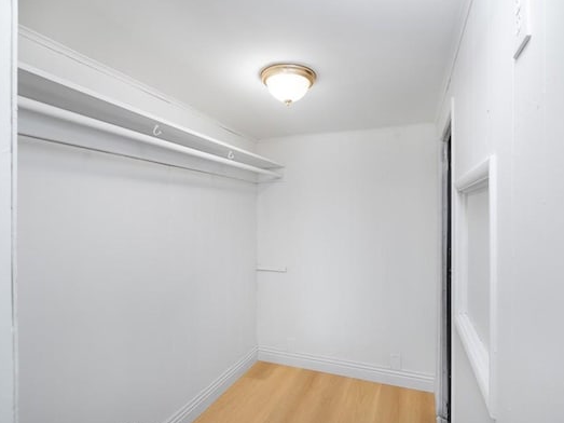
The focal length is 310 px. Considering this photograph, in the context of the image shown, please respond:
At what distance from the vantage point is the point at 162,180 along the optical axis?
83.9 inches

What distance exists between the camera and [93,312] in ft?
5.62

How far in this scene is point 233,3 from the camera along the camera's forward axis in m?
1.23

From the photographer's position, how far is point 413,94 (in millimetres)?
2057

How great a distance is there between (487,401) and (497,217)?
0.47 m

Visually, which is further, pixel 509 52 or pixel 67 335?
pixel 67 335

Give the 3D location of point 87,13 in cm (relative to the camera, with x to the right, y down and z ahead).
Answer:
(-79, -81, 132)

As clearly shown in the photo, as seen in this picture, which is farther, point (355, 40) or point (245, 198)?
point (245, 198)

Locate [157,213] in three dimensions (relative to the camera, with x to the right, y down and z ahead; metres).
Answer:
(-0.82, 0.01, 2.10)

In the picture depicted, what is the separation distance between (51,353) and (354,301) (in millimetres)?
2292

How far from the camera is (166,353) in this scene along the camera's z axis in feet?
7.15

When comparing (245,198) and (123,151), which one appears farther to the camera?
(245,198)

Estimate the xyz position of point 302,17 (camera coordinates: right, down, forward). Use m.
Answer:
(0.09, -0.82, 1.29)

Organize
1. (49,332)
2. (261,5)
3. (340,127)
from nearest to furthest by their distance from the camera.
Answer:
(261,5), (49,332), (340,127)

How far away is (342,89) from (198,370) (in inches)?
93.3

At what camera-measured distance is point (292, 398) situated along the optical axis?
2.59 metres

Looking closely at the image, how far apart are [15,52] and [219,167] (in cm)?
211

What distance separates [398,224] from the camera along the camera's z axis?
2.77 m

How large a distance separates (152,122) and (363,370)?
107 inches

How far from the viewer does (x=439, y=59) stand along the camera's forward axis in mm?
1576

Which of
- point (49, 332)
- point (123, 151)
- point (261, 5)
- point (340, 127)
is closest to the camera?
point (261, 5)

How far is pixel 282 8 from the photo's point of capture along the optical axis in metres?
1.24

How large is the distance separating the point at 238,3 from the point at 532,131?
116 cm
